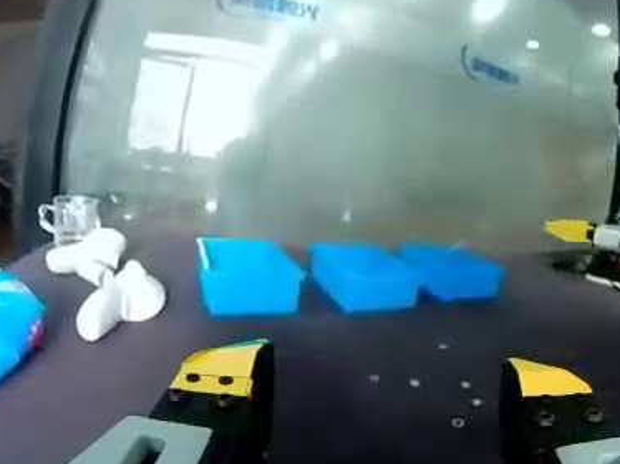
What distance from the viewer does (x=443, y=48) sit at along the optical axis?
0.774m

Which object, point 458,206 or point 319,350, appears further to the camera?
point 458,206

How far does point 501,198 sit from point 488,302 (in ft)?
1.739

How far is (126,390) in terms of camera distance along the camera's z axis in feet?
0.770

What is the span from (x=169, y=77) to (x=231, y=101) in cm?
15.3

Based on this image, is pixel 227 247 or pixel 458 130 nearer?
pixel 227 247

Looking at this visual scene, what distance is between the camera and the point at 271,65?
0.701 m

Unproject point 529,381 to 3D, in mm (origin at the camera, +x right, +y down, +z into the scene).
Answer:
(58, 44, 78)

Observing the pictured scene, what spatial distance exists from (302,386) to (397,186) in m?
0.632

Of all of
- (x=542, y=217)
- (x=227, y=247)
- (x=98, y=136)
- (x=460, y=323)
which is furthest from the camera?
(x=542, y=217)

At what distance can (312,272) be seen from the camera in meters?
0.613

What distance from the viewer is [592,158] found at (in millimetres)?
994

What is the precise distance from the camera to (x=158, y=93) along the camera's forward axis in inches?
26.27

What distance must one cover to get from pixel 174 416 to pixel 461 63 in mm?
971

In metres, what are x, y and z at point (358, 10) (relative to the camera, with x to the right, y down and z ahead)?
(0.092, -0.519, 0.708)

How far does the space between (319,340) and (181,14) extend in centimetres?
71.2

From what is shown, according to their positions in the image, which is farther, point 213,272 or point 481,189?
point 481,189

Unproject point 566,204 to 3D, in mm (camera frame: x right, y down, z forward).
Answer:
(883, -83, 988)

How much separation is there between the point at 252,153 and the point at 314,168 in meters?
0.140

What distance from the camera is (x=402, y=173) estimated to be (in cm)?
82.0

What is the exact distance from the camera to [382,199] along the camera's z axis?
2.694 feet

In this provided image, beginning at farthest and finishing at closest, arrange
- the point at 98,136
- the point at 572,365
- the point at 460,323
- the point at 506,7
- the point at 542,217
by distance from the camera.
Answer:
the point at 542,217
the point at 506,7
the point at 98,136
the point at 460,323
the point at 572,365

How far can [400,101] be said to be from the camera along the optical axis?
2.561 ft
